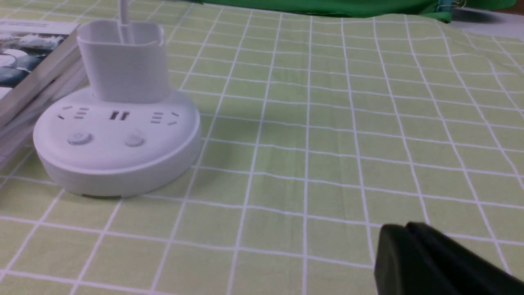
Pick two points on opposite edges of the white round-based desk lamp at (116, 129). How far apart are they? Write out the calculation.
Actual size ≈ 13.6 cm
Edge pixels: (77, 39), (144, 193)
Size in the image = √((144 − 77)² + (193 − 39)²) = 168 px
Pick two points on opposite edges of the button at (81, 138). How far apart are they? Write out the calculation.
Actual size ≈ 1.7 cm
Edge pixels: (68, 138), (91, 138)
Size in the image = 91 − 68 = 23 px
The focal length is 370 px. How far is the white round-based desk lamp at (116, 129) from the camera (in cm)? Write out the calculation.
Depth = focal length × actual size / size in the image = 370 × 13.6 / 168 = 30.0 cm
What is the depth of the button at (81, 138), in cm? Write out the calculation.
Depth = focal length × actual size / size in the image = 370 × 1.7 / 23 = 27.3 cm
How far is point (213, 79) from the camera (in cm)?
43.1
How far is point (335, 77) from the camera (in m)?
0.45
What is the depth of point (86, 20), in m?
0.52
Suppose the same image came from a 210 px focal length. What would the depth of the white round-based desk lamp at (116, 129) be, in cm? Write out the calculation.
Depth = focal length × actual size / size in the image = 210 × 13.6 / 168 = 17.0 cm
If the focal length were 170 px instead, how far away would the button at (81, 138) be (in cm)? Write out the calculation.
Depth = focal length × actual size / size in the image = 170 × 1.7 / 23 = 12.6 cm
